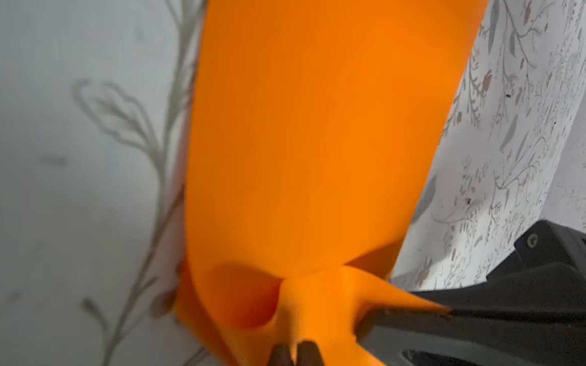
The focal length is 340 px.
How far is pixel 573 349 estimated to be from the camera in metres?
0.103

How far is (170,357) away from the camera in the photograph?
6.9 cm

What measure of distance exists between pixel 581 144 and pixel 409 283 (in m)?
0.639

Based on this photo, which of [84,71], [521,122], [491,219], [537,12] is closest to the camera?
[84,71]

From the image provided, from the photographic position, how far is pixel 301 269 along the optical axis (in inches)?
3.61

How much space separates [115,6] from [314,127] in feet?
0.142

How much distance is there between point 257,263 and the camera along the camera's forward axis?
7.8 cm

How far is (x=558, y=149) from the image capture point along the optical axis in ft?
1.668

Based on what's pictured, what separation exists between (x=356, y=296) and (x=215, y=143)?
76 mm

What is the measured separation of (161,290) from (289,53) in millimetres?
47

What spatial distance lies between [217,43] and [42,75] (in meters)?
0.024

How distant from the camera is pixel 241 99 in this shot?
2.38 inches

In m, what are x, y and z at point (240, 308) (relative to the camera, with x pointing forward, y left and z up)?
(0.078, 0.012, -0.026)

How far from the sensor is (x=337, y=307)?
0.359ft

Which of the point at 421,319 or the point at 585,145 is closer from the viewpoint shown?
the point at 421,319

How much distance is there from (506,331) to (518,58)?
152 millimetres

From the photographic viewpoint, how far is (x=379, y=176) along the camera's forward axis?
4.04 inches

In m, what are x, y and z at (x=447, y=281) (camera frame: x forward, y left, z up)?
(0.228, -0.103, -0.061)

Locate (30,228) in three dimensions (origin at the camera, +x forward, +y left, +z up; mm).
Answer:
(44, 34, -5)

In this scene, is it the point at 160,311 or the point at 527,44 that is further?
the point at 527,44

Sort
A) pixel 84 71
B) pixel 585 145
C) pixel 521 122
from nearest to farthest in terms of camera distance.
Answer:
pixel 84 71, pixel 521 122, pixel 585 145

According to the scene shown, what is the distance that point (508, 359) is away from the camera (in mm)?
104

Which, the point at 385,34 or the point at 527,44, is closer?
the point at 385,34
